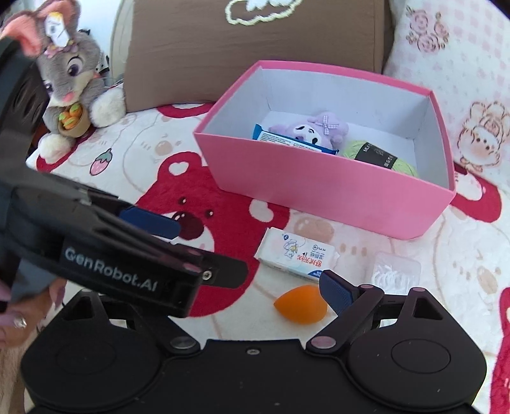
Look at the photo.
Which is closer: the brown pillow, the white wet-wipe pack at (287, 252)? white wet-wipe pack
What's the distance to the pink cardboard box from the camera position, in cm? 29.7
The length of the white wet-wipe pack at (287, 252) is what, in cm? 8.3
